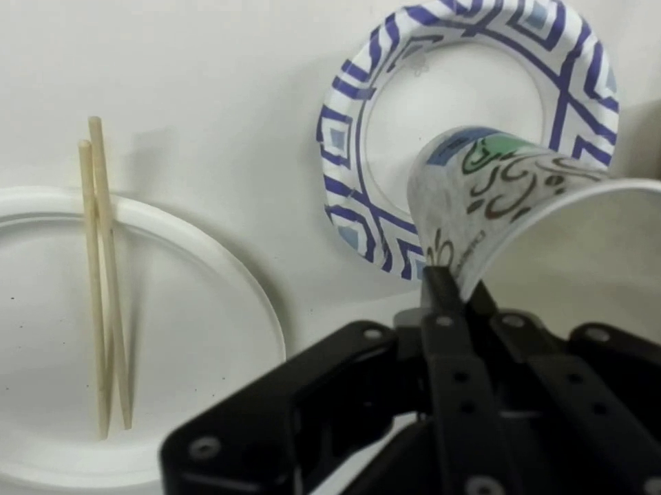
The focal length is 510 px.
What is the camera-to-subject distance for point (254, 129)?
25.9cm

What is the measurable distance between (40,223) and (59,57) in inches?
3.40

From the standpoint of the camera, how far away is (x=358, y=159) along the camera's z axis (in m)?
0.254

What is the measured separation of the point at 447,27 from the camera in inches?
8.83

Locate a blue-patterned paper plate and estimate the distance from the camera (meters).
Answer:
(456, 83), 0.256 meters

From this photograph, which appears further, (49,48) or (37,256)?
(37,256)

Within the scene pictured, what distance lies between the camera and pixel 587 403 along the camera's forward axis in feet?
0.288

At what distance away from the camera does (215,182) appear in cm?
27.1

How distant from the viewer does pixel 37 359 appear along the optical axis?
0.314 metres

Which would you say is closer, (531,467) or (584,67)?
(531,467)

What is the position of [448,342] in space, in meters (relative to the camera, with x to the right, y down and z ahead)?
(0.027, 0.022, 0.115)

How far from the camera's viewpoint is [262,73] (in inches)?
9.71

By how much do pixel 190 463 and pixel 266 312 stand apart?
21.2 centimetres

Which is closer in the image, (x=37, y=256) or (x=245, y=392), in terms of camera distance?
(x=245, y=392)

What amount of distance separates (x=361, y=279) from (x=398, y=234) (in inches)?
1.86

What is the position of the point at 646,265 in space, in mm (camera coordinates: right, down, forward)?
(111, 6, 171)

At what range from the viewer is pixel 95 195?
0.258 meters

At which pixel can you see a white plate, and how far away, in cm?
[1,331], 30.2 cm

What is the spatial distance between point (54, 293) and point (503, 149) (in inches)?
9.96

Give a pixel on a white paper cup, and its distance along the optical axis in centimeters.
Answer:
(510, 183), 15.7 centimeters
